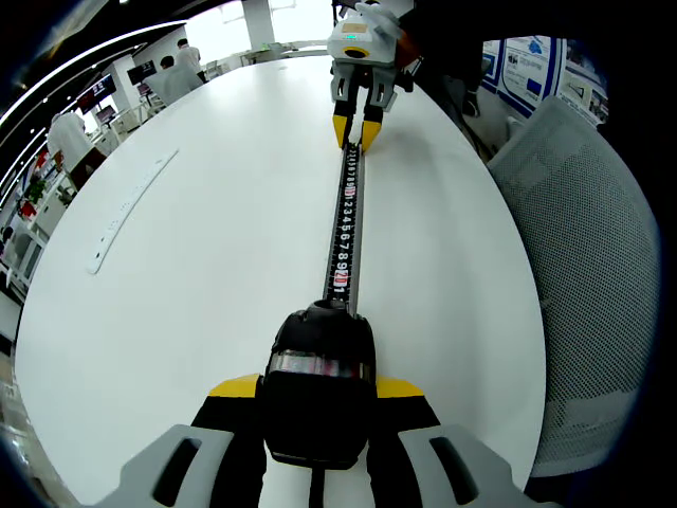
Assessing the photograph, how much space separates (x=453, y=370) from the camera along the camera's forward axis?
0.14 meters

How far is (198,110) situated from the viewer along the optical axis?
19.74 inches

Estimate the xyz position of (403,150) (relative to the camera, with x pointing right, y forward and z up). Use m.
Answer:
(0.110, 0.279, 0.169)

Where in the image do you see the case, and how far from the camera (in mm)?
[317, 392], 69 mm

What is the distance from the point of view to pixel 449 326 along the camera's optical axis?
156mm

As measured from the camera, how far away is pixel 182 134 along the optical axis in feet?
1.29

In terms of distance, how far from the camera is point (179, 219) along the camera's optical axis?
0.23 meters

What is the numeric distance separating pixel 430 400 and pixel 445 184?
0.24 meters

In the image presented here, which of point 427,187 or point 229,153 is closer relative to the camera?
point 427,187

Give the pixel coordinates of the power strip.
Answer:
(127, 206)

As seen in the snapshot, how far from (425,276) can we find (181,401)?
23.2 cm

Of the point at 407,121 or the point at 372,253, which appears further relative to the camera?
the point at 407,121

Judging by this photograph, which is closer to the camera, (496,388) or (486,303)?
(496,388)

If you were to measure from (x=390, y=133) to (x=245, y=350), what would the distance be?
0.36 m

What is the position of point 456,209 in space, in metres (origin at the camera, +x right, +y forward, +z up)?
(0.147, 0.219, 0.067)

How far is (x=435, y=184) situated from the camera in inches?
9.44

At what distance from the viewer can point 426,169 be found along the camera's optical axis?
0.839ft

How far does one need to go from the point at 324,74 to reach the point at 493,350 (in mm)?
914

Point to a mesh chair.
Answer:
(578, 286)

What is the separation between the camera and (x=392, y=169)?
0.25 metres
